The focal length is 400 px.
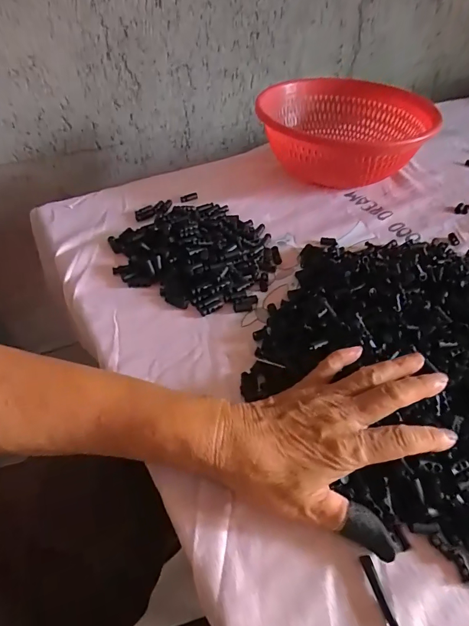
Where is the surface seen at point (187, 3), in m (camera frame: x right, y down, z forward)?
(-0.083, -0.545, 0.712)

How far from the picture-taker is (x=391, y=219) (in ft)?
1.776

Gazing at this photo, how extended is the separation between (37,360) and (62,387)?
3.5cm

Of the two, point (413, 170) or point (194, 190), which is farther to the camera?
point (413, 170)

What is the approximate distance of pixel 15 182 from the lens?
2.529 feet

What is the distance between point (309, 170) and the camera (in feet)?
1.840

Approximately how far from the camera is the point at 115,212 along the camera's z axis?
54.1 centimetres

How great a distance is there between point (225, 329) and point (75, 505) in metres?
0.231

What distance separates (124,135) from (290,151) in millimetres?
405

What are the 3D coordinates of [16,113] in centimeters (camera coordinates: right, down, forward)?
(-37.4, -34.0, 69.0)

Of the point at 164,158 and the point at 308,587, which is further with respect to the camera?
the point at 164,158

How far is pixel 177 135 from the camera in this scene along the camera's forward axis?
850 mm

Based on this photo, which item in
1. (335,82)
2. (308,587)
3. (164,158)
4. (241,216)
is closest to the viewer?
(308,587)

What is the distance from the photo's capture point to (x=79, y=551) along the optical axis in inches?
15.38

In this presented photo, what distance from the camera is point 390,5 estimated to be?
2.946ft

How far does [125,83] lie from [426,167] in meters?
0.553

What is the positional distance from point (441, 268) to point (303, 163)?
0.239 meters

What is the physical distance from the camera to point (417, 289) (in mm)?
402

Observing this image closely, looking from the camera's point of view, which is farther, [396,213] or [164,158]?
[164,158]

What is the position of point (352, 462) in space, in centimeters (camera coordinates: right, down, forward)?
(7.8, 9.8, 26.6)

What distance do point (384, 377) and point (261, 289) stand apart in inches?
7.12

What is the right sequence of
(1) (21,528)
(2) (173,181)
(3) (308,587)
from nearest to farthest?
(3) (308,587) → (1) (21,528) → (2) (173,181)

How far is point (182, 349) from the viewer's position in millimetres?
383
